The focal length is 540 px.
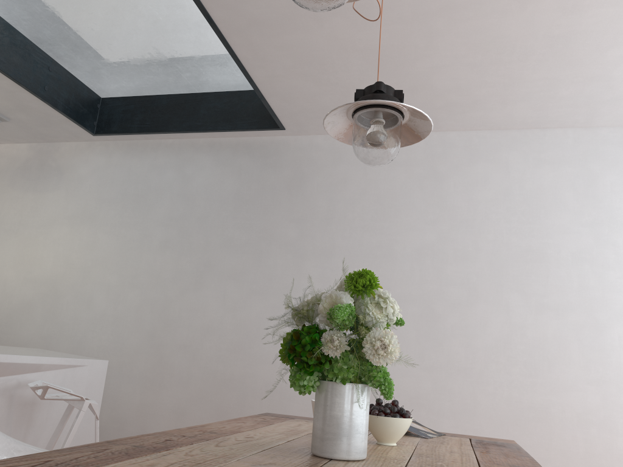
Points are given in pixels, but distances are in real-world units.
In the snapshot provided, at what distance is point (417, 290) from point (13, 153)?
3.41 metres

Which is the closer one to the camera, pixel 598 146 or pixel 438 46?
pixel 438 46

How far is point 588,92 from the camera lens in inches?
116

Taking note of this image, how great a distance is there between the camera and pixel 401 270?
133 inches

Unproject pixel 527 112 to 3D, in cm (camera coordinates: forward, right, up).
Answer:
(321, 129, 72)

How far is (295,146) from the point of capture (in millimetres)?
3786

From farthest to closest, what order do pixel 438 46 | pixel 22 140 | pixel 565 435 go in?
pixel 22 140, pixel 565 435, pixel 438 46

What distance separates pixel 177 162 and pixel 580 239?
276cm

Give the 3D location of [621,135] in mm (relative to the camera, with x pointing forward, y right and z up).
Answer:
(3264, 1876, 591)

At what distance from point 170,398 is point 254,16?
7.94 feet

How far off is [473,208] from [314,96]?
3.95ft

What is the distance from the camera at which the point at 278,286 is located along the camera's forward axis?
3.55 meters

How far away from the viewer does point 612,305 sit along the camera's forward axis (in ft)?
9.97

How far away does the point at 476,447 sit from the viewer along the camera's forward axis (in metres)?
1.65

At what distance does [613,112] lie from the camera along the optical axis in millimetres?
3127

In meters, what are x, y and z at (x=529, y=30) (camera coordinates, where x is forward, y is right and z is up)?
(2.47, 0.99, 0.93)

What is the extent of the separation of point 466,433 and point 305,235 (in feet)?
5.07

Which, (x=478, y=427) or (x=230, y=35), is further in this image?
(x=478, y=427)

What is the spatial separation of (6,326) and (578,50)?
411 cm

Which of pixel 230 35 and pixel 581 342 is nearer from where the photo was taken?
pixel 230 35

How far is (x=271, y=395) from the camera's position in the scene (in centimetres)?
338

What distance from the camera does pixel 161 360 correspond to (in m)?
3.62

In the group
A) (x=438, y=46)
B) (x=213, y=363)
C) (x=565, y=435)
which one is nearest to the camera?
(x=438, y=46)
